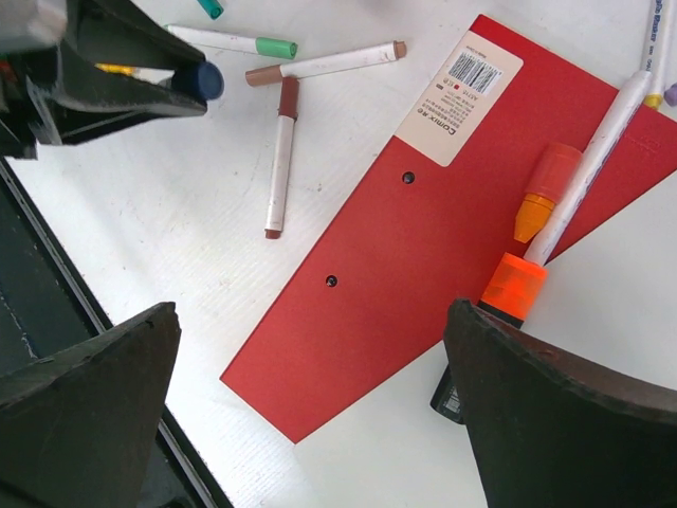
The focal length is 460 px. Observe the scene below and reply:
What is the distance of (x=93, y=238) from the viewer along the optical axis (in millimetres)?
399

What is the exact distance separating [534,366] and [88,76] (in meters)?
0.18

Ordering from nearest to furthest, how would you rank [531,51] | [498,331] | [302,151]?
[498,331] < [531,51] < [302,151]

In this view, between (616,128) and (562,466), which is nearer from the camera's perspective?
(562,466)

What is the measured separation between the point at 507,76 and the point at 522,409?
0.25 meters

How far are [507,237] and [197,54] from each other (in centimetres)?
20.8

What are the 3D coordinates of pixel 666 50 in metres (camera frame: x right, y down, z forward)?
(0.190, -0.118, 0.274)

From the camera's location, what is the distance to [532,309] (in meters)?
0.28

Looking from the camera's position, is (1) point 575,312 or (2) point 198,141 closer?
(1) point 575,312

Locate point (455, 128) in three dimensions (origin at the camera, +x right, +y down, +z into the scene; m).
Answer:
(0.074, -0.080, 0.295)

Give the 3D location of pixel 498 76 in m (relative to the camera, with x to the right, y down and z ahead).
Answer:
(0.099, -0.110, 0.289)

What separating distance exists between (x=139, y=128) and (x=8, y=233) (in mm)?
180

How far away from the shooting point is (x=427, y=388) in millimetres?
295

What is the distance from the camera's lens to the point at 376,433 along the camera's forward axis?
11.94 inches

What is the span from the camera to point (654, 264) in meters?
0.26

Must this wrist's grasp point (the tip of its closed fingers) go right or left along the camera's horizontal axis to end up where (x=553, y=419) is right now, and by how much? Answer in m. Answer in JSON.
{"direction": "right", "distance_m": 0.048}

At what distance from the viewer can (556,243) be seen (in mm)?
279

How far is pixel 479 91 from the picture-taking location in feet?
0.96

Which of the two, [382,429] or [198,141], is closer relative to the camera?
[382,429]

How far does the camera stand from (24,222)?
0.43m

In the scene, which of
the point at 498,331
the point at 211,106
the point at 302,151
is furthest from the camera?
the point at 211,106

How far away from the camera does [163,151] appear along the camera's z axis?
0.38 metres

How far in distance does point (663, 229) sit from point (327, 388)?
22.4 centimetres

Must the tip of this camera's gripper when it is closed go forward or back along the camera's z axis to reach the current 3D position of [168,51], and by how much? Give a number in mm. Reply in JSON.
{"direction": "forward", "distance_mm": 75}

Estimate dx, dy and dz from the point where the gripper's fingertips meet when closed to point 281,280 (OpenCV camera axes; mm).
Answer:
(-34, 1, 195)

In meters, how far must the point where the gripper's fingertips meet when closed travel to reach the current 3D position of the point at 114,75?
0.14

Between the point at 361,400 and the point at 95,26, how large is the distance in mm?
258
